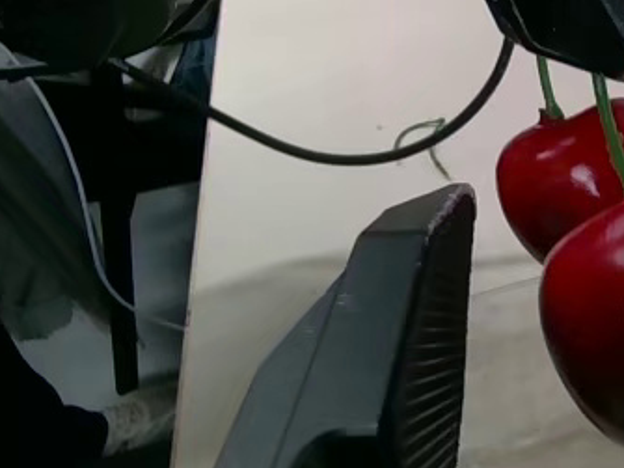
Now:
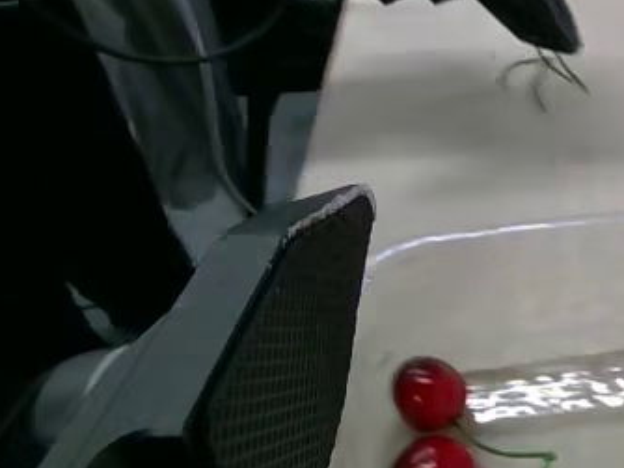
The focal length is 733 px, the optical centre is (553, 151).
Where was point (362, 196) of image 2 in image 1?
on the gripper
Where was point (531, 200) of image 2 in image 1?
hidden
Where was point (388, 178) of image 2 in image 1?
[291, 273]
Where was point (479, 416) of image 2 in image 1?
out of view
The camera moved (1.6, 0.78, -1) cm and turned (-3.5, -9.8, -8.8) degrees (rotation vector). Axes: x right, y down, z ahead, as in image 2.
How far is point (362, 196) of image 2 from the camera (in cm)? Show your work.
Same point in image 1: it moves with the camera, so can't triangulate
Depth by eye ≈ 10.1 cm
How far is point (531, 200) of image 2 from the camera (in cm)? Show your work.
Same point in image 1: hidden, so can't triangulate
Depth by eye ≈ 37.3 cm
